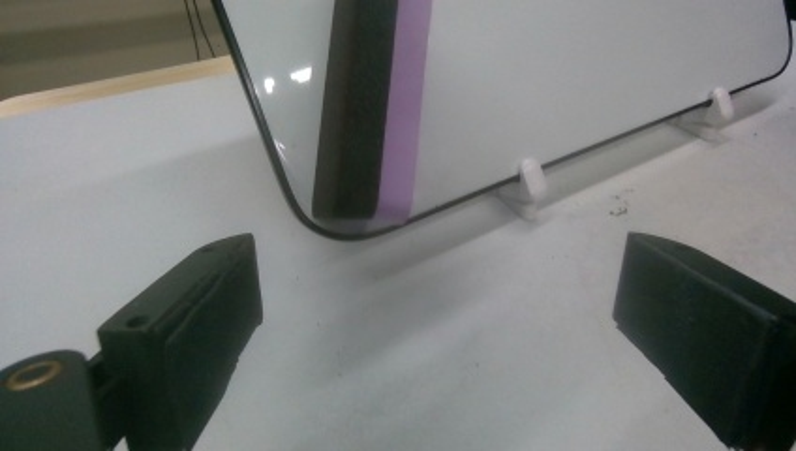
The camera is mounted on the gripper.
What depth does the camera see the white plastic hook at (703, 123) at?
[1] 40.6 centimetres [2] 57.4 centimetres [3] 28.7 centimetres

3

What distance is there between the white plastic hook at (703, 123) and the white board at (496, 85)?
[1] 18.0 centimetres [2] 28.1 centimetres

1

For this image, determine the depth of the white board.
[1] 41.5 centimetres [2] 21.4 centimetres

2

